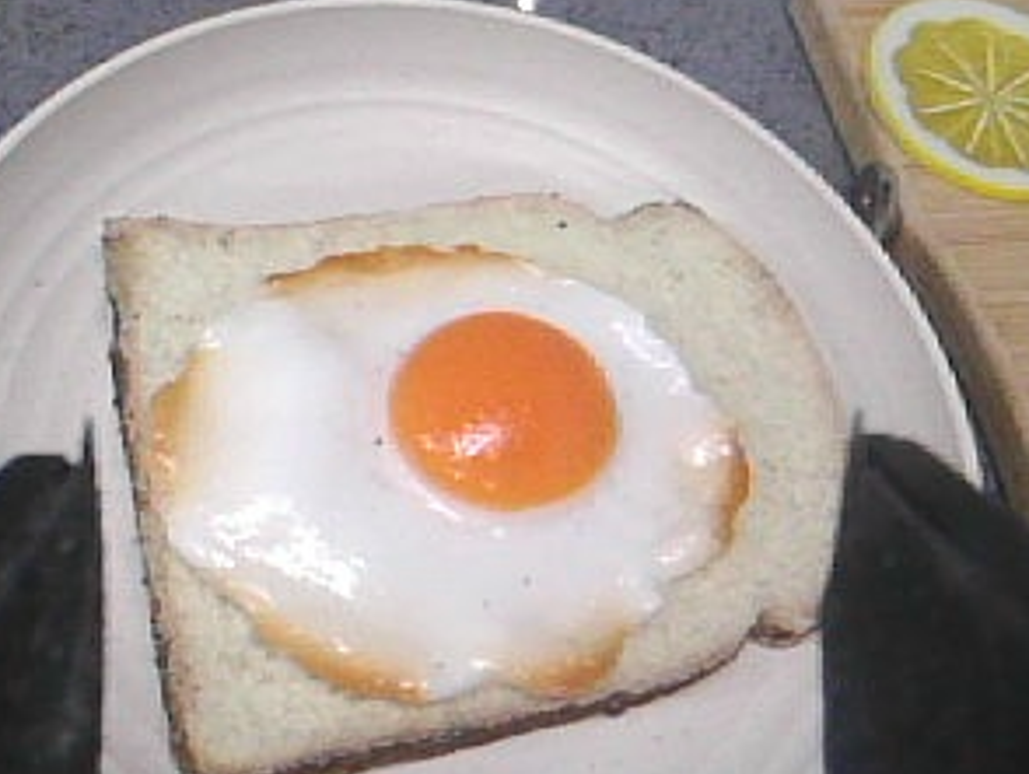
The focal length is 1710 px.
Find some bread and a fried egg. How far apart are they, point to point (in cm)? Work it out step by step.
Bread: pixel (257, 723), depth ≈ 27.5 cm
Fried egg: pixel (442, 460), depth ≈ 30.0 cm
Gap in the image plane ≈ 4.8 cm
Depth gap = 30.0 − 27.5 = 2.5 cm
Distance = √(gap in the image plane² + depth gap²) = √(4.8² + 2.5²) = 5.4 cm
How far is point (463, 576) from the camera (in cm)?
29.0
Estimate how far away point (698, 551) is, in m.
0.305
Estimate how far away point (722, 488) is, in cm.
31.2
